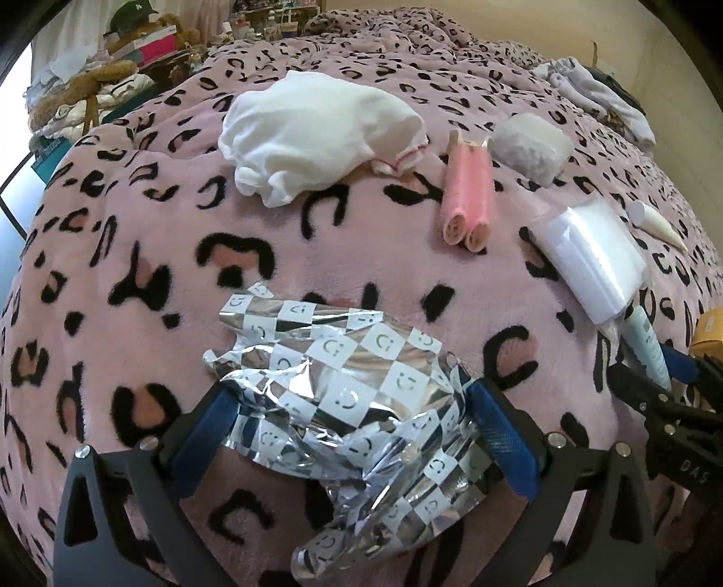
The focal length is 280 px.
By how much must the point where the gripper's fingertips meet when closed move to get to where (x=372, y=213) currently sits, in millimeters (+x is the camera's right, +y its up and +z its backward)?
(9, 78, 0)

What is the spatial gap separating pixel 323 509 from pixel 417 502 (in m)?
0.03

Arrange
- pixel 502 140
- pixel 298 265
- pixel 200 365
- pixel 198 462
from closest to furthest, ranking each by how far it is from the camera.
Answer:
pixel 198 462, pixel 200 365, pixel 298 265, pixel 502 140

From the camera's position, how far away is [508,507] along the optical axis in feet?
0.24

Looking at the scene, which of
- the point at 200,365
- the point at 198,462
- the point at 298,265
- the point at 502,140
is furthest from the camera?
the point at 502,140

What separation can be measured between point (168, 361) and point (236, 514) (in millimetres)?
65

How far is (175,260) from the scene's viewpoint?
0.11 metres

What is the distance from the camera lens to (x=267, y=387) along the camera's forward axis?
3.24 inches

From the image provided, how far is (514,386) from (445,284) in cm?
5.3

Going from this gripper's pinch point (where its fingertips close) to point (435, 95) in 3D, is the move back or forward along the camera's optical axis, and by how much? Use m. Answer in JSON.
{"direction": "forward", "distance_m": 0.119}

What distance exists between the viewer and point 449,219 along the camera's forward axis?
116 millimetres

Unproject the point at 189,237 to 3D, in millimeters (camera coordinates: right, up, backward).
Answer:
(-82, 32, -118)

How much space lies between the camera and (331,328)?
9.3cm

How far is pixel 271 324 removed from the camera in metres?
0.10

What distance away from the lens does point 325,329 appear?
9.2 cm

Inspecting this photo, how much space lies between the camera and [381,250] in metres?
0.12

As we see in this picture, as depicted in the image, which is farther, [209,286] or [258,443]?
[209,286]

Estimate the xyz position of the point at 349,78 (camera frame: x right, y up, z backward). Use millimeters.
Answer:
(-5, 265, -250)

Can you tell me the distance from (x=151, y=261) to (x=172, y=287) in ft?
0.08

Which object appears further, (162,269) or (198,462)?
(162,269)

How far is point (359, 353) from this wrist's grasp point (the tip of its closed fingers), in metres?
0.05

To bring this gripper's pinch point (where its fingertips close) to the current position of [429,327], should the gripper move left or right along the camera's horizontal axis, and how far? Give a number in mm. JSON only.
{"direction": "right", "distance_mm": 29}

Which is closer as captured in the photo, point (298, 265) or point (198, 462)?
point (198, 462)

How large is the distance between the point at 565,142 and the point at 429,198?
167 mm

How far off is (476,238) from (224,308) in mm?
114

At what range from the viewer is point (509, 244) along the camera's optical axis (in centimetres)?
12.8

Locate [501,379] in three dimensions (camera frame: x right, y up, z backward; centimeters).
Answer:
(5.9, -3.1, -9.7)
